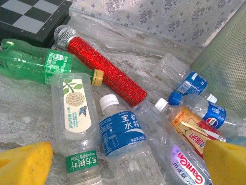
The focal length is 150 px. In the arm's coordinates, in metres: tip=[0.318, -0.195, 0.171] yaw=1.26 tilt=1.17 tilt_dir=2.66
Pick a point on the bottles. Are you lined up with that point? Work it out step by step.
Bottles: pixel (123, 135)
Where the gripper would land if lowered vertically: (89, 180)
Gap right in the image ≈ 0.033 m
Gap up in the image ≈ 0.052 m
Image right, in the arm's axes = (cos(yaw), sin(yaw)) = (cos(1.26), sin(1.26)) = (0.306, 0.952)
Image up, in the arm's axes = (-sin(yaw), cos(yaw)) = (-0.952, 0.306)
Move = gap right × image right + gap up × image up = 0.033 × (0.306, 0.952) + 0.052 × (-0.952, 0.306) = (-0.039, 0.047) m
New position = tip + move = (0.318, -0.195) + (-0.039, 0.047) = (0.279, -0.148) m
Distance to move = √((-0.039)² + 0.047²) = 0.061 m
Lined up (within 0.02 m)? 0.061 ≥ 0.02, so no
